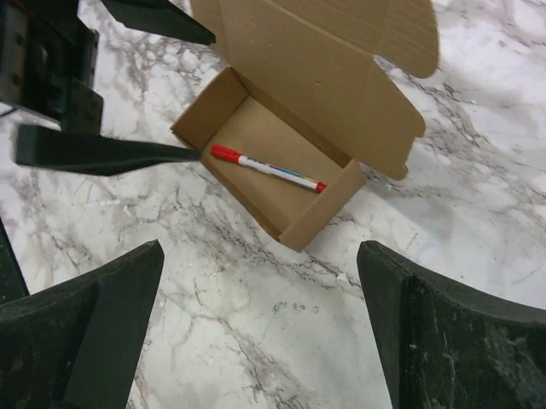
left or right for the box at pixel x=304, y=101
right
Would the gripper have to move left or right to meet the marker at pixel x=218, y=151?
left
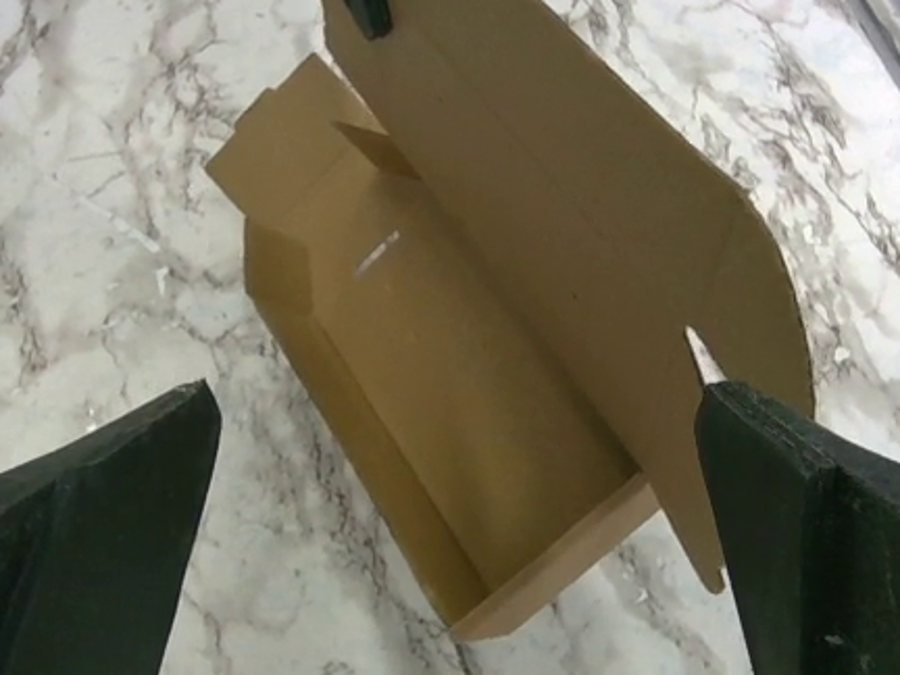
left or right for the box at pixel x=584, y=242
right
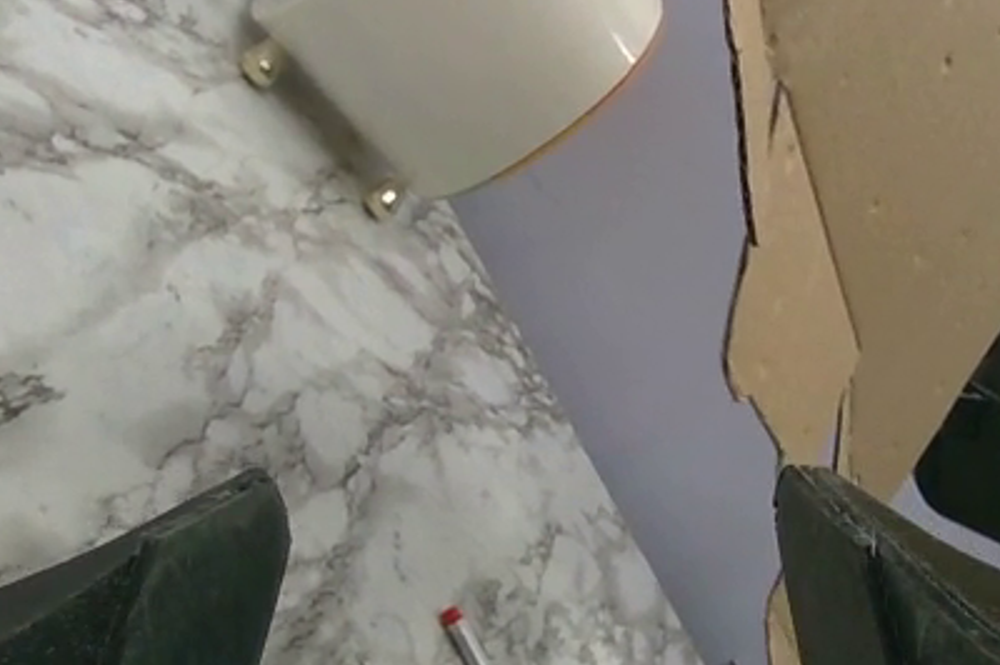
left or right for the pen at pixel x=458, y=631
left
